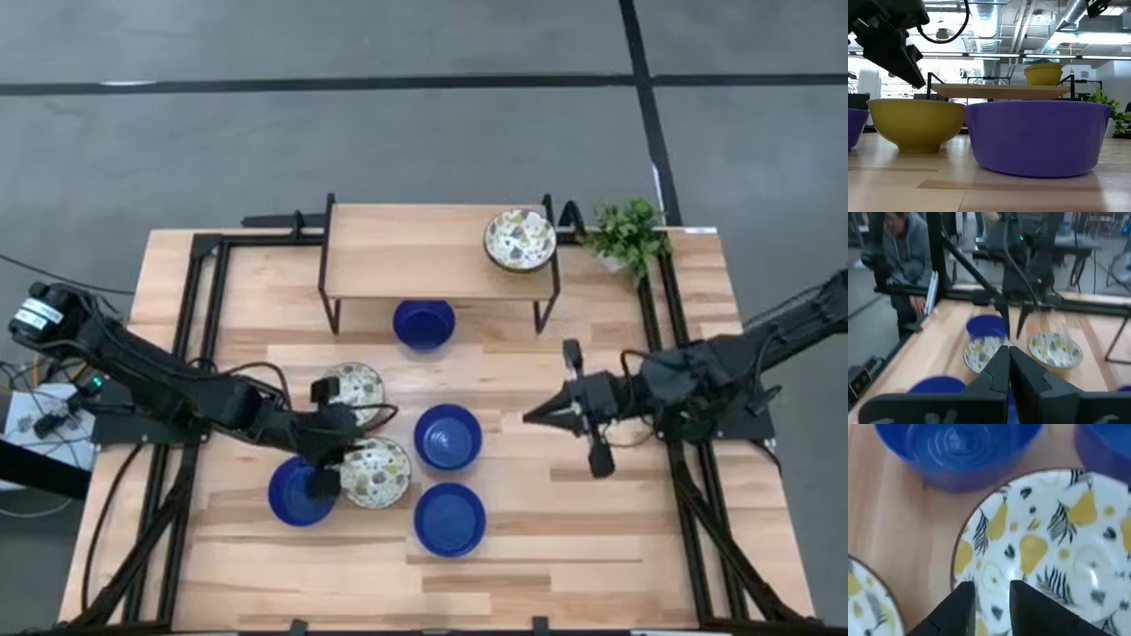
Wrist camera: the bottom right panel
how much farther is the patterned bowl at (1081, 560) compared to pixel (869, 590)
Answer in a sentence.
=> Seen from the camera, the patterned bowl at (1081, 560) lies further off than pixel (869, 590) by about 4.3 centimetres.
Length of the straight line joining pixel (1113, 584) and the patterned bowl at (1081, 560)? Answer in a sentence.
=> distance from pixel (1113, 584) to the patterned bowl at (1081, 560) is roughly 2.4 centimetres
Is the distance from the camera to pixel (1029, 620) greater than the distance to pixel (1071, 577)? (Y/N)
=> N
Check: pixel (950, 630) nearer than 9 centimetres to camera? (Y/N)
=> Y
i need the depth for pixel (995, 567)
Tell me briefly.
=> The depth at pixel (995, 567) is 18.6 centimetres.
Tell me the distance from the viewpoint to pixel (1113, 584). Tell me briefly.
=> The depth of pixel (1113, 584) is 18.2 centimetres.
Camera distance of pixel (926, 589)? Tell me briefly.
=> The distance between the lens and pixel (926, 589) is 20.0 centimetres.
